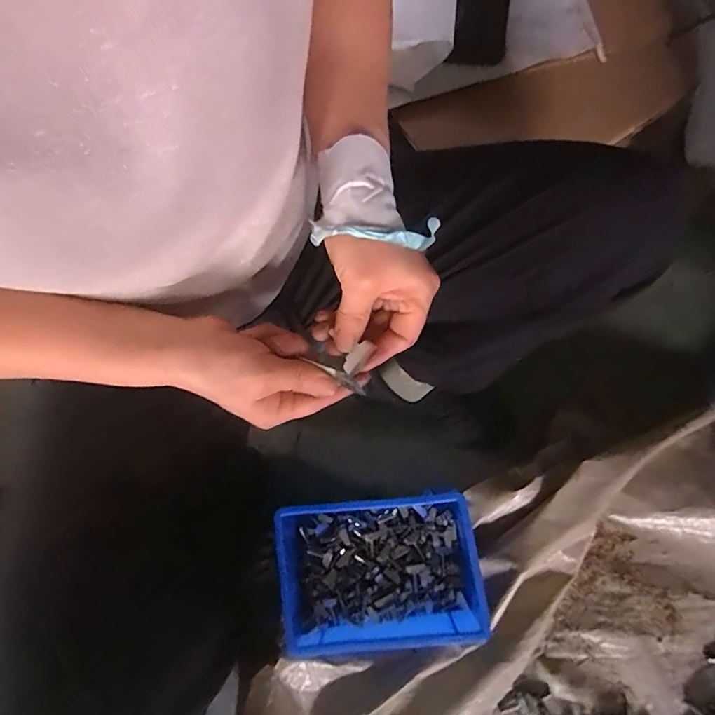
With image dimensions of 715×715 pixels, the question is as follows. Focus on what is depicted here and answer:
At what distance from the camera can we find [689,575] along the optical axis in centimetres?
60.4

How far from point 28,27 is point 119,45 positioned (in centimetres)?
2.7

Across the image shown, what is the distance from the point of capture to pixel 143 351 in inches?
10.77

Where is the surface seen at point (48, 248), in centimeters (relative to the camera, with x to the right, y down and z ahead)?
(-13.9, -4.9, 19.7)

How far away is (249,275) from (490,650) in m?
0.564

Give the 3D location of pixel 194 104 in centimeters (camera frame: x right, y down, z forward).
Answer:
(-6.9, -10.7, 18.6)

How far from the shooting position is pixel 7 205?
168mm

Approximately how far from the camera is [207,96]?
0.615ft

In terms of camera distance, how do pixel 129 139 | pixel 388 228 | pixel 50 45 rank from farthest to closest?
pixel 388 228 > pixel 129 139 > pixel 50 45

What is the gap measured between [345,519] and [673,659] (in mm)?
465

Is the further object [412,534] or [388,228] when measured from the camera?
[412,534]

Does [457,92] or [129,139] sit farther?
[457,92]

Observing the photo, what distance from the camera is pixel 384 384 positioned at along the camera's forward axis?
0.610 metres

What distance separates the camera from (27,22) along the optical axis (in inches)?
5.73

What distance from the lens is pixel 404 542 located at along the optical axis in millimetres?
593

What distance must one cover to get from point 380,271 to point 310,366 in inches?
3.16

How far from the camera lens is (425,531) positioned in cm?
60.2

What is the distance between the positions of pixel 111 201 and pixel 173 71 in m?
0.061

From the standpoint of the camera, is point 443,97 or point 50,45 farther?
point 443,97

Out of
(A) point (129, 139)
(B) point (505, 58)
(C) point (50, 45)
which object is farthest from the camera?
(B) point (505, 58)

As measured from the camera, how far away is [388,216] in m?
0.277

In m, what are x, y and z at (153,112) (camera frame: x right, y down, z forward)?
(-0.083, -0.099, 0.178)

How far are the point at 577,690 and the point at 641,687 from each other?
8.2cm
